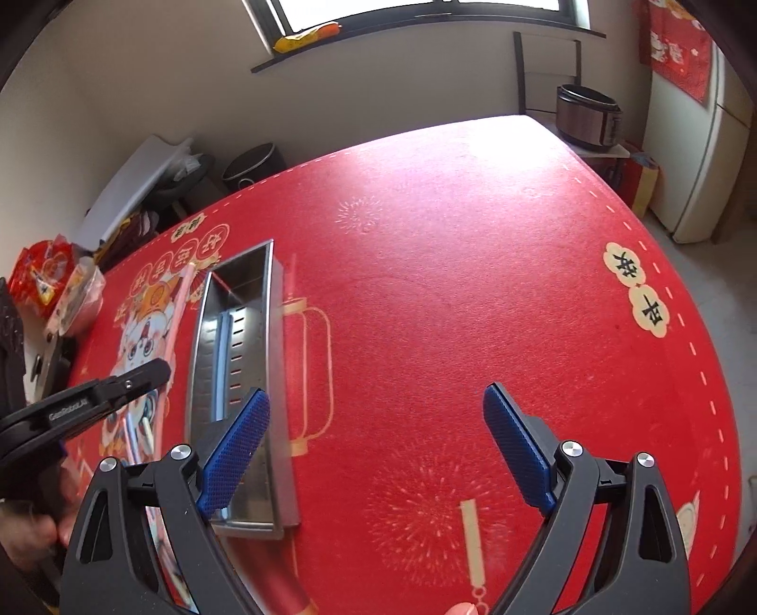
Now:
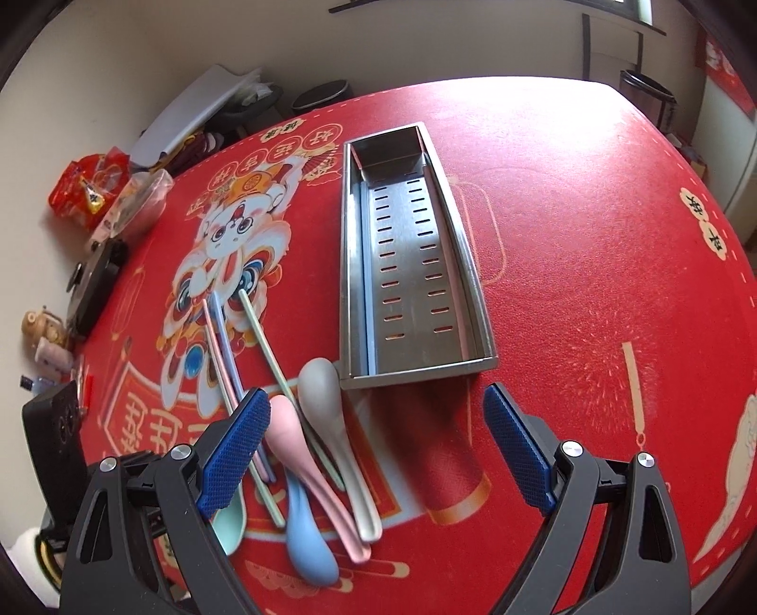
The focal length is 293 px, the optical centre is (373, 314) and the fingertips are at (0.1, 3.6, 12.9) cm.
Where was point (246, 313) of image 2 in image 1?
[148, 440]
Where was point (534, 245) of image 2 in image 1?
[367, 390]
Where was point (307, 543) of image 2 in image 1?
out of view
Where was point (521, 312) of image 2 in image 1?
[340, 470]
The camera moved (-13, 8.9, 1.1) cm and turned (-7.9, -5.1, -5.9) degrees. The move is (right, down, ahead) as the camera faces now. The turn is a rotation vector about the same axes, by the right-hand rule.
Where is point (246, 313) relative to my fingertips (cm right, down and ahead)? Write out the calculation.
Match in image 1: (148, 440)
Lens distortion: too large to triangulate
Depth ~ 28.6 cm
Right of the camera ~ -13.2 cm
Down from the camera ~ -0.1 cm
From the fingertips = (right, down, depth) - fingertips = (-13.2, -0.1, 28.6) - (0.1, 3.6, 12.9) = (-13.3, -3.7, 15.7) cm
Between the fingers? no
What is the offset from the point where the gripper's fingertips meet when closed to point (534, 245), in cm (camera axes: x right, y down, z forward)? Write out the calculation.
Match in image 1: (367, 390)
Lens distortion: too large to triangulate
Depth ~ 22.3 cm
Right of the camera ~ 14.1 cm
Down from the camera ~ -6.0 cm
From the fingertips = (right, down, depth) - fingertips = (14.1, -6.0, 22.3) - (0.1, 3.6, 12.9) = (14.0, -9.6, 9.4) cm
Between the fingers? no
